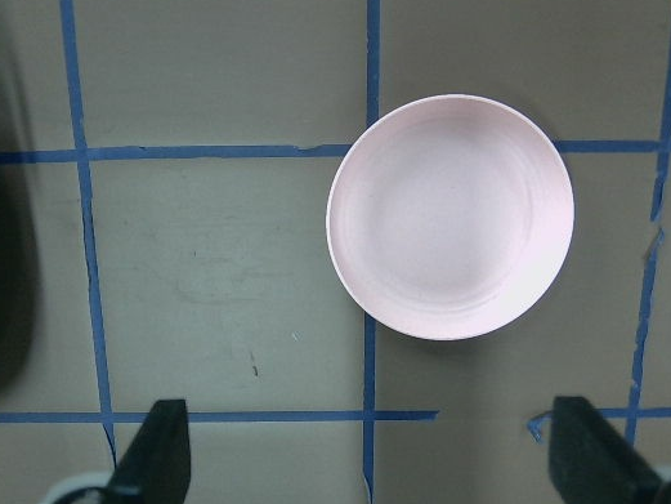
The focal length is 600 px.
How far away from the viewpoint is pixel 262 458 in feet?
1.815

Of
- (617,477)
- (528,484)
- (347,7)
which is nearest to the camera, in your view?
(617,477)

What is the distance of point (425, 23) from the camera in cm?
47.8

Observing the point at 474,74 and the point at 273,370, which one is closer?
the point at 474,74

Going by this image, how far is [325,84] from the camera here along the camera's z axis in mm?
487

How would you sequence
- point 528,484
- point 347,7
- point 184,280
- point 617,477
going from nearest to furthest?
point 617,477, point 347,7, point 184,280, point 528,484

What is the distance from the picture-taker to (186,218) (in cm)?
50.7

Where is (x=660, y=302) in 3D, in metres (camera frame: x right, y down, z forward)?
(0.282, 0.044, 0.527)

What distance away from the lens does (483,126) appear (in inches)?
18.86

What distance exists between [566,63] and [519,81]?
39mm

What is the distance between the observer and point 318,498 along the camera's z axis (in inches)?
22.14

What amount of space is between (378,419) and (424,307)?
116 mm

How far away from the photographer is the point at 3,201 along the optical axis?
0.501 meters

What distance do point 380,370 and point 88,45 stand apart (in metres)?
0.363

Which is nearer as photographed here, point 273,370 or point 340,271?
point 340,271

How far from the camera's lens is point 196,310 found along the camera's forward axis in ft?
1.717

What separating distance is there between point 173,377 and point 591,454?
1.521ft

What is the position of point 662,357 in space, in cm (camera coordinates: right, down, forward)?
(29.1, 9.4, 53.8)

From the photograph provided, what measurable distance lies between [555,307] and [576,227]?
0.071 m

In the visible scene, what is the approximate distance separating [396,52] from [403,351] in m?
0.252

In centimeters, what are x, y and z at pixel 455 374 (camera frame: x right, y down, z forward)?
(10.7, 11.0, 53.8)

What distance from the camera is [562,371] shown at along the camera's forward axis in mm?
539

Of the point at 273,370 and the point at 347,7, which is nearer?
the point at 347,7
